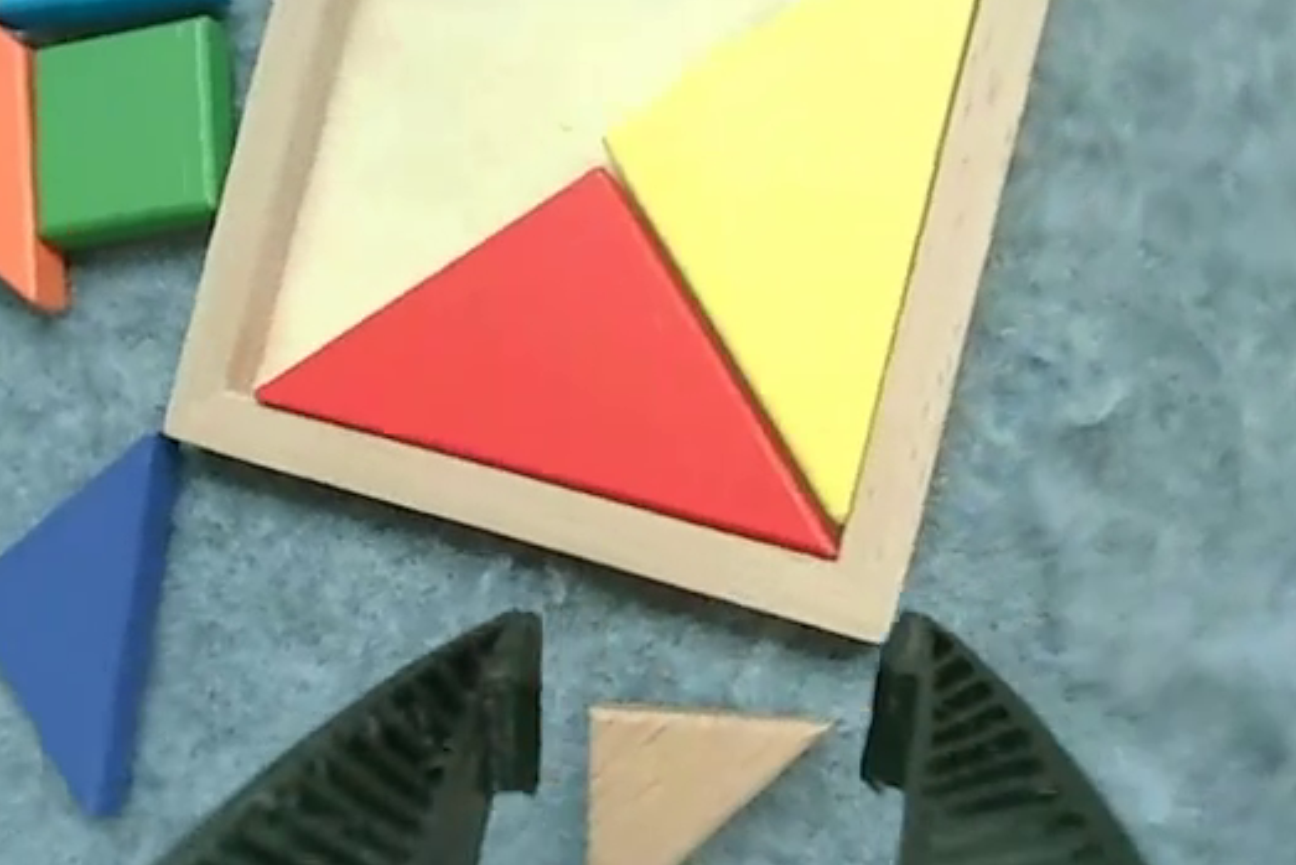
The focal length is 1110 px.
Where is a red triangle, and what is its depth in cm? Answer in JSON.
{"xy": [558, 358], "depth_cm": 16.9}
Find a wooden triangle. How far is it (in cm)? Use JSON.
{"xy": [672, 774], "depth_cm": 16.0}
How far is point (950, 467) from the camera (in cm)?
16.3
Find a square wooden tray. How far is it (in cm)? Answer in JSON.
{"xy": [843, 596], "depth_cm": 15.7}
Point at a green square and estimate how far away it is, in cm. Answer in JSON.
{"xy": [132, 105], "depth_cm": 19.2}
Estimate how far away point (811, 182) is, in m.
0.16
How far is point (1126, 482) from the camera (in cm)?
15.7
